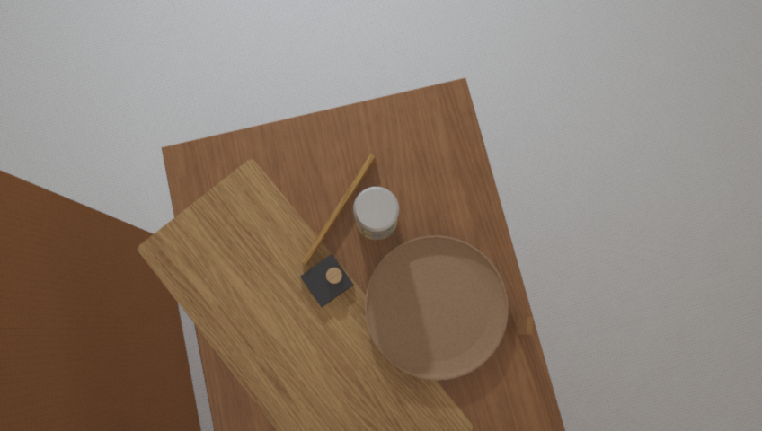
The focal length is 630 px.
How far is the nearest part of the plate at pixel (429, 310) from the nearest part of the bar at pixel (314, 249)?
10.7 centimetres
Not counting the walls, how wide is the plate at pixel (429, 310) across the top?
24.0 centimetres
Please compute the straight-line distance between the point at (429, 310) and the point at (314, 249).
22.7 centimetres
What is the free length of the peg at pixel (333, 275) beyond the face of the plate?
1.4 centimetres
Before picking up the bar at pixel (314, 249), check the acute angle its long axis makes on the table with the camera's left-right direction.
58 degrees
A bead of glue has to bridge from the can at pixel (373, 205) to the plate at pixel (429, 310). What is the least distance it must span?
2.5 centimetres
